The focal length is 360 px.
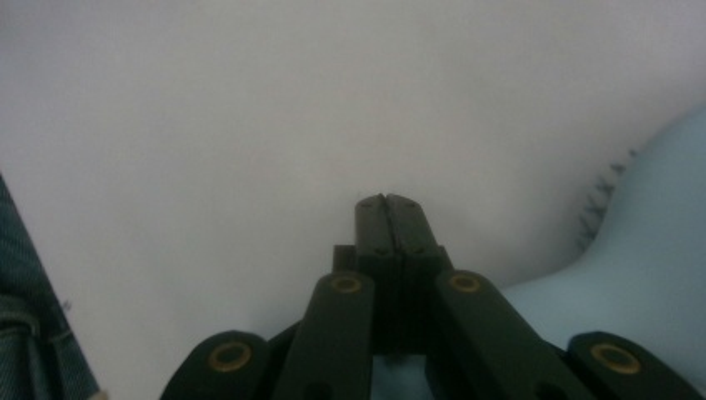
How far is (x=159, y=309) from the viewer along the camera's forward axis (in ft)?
0.399

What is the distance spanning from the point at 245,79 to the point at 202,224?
54mm

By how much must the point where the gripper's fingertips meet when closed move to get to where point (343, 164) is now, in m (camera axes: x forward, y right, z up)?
(0.010, -0.012, 0.019)

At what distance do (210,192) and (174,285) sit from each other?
34mm

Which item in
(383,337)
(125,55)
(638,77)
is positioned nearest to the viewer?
(383,337)

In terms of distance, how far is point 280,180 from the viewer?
0.124 m

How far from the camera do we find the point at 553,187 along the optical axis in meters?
0.114

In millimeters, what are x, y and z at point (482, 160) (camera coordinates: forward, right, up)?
(118, 42, 13)

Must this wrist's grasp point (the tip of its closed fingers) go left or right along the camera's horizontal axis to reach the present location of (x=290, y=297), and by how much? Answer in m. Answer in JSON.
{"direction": "left", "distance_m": 0.029}

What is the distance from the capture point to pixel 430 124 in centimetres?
12.2

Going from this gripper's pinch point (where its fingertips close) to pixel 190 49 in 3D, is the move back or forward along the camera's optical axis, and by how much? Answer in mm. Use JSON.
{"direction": "forward", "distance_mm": 24}

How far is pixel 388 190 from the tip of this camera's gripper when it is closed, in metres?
0.013

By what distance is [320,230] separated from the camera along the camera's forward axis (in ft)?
0.392

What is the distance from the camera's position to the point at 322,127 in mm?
125

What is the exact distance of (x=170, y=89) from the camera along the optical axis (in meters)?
0.134

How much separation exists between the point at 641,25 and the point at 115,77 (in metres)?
0.188

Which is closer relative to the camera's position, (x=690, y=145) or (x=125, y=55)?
(x=690, y=145)

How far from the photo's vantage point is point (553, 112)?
11.8 centimetres

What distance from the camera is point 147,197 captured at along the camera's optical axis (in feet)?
0.421

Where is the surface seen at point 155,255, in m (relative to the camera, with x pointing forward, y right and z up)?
(0.124, -0.068, -0.019)

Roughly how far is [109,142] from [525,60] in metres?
0.152

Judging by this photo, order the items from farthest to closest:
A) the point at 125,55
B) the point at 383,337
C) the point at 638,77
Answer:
the point at 125,55
the point at 638,77
the point at 383,337

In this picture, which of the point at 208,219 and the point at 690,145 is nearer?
the point at 690,145

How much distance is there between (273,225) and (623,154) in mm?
115

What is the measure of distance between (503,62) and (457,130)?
0.029 meters

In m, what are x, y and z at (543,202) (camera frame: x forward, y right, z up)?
(0.114, 0.060, -0.001)

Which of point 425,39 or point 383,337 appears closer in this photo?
point 383,337
